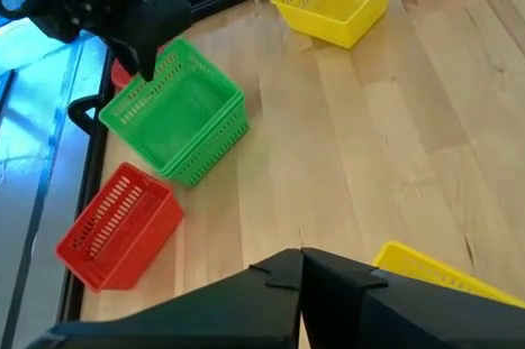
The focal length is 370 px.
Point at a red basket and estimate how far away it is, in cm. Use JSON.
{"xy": [129, 219], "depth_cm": 53.4}
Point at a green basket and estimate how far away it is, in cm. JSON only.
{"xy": [177, 116], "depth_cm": 56.1}
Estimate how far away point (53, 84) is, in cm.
282.6
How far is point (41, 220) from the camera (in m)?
2.06
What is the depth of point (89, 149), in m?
0.63
